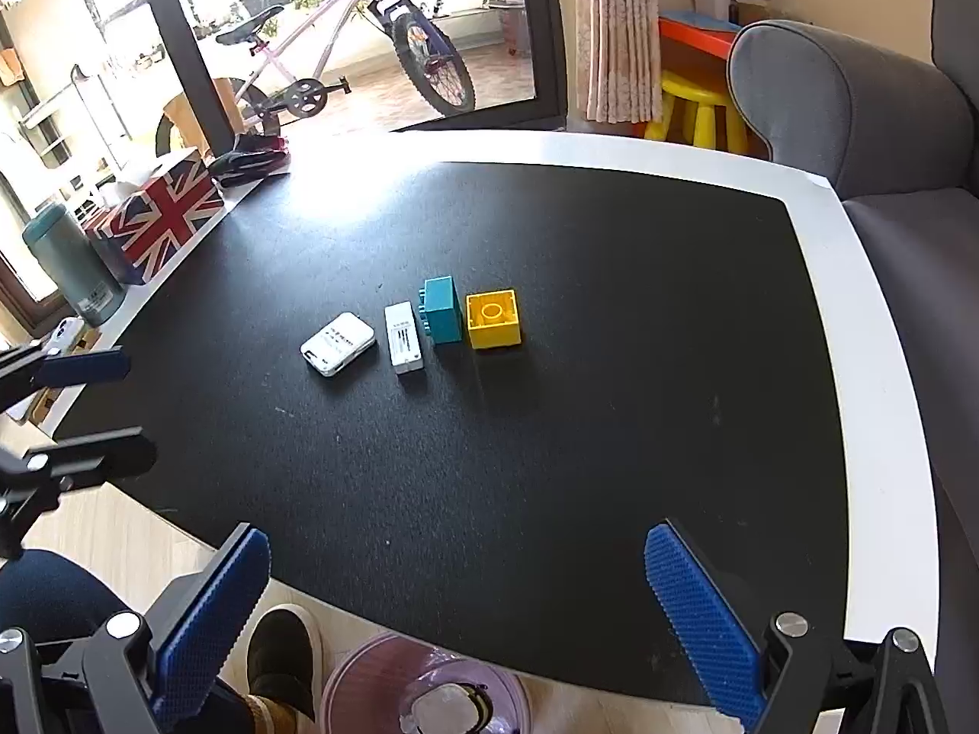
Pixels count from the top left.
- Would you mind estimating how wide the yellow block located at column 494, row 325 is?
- The yellow block located at column 494, row 325: about 33 mm.
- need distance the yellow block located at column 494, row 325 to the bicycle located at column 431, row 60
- Straight line: 1641 mm.
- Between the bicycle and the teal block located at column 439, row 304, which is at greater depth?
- The bicycle, it's more distant.
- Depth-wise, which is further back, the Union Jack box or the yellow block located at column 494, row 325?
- It's the Union Jack box.
